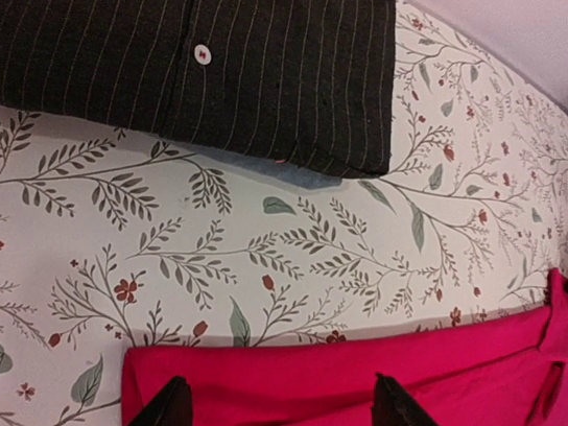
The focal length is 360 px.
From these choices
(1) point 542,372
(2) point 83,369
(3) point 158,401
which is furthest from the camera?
(1) point 542,372

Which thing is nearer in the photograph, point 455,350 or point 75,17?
point 75,17

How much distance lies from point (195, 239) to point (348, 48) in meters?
0.155

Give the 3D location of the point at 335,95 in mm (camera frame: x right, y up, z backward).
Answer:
(32, 72, -209)

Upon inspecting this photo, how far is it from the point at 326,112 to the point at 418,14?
24.1 cm

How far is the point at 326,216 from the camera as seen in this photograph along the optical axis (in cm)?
24.1

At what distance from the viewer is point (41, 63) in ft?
0.431

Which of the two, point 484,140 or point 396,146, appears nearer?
point 396,146

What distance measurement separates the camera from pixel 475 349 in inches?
11.17

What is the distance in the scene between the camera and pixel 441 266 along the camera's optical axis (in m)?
0.281

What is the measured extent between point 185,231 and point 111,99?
85 millimetres

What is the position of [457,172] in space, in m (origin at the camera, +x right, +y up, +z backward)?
(0.165, 0.038, -0.309)

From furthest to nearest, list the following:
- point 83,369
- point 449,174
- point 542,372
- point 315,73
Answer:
point 542,372
point 449,174
point 315,73
point 83,369

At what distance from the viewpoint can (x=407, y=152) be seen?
0.284m

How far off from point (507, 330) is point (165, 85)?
0.375m

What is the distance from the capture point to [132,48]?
149 millimetres

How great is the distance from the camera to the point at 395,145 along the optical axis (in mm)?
278

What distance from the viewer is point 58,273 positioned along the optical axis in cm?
16.6

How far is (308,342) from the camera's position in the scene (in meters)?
0.221

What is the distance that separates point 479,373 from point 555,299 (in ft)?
0.590

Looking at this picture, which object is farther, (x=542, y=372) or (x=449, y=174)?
(x=542, y=372)

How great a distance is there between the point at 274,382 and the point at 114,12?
8.78 inches

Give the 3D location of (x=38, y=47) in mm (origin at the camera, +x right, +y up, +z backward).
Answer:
(-116, 79, -128)
